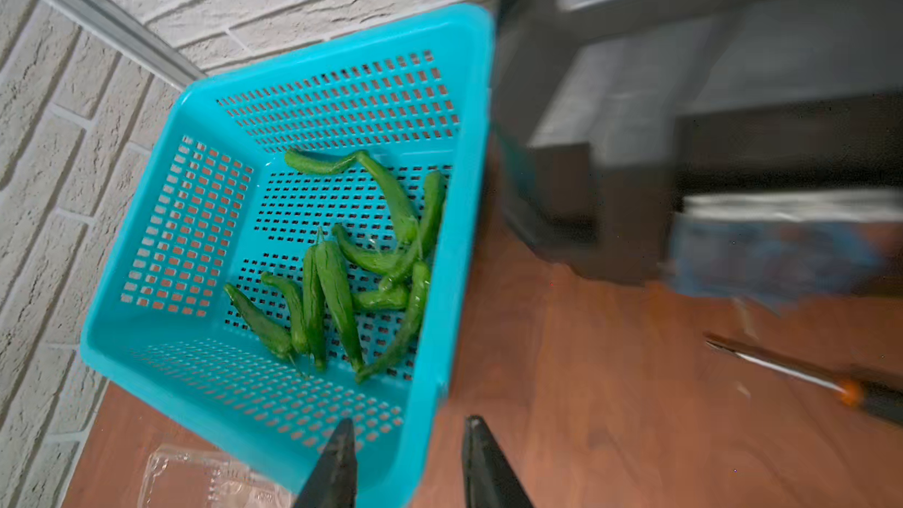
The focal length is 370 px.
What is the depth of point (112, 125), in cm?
51.9
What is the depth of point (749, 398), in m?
0.18
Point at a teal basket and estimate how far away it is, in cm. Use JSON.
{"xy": [450, 305], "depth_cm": 17.1}
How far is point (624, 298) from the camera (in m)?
0.22
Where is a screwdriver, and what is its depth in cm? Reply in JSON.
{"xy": [844, 392], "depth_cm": 16.8}
